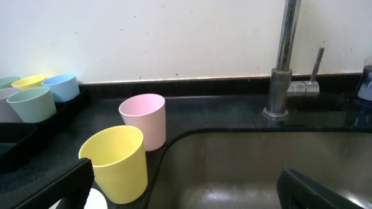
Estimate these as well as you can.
Prompt: How much approach distance remains between the fingertips and the yellow cup at (x=117, y=162)?
a: 0.055 m
b: 0.037 m
c: 0.082 m
Response: c: 0.082 m

Prompt: I need to line up with the yellow cup at (x=117, y=162). How far sideways?
a: left 0.076 m
b: right 0.076 m
Response: a: left 0.076 m

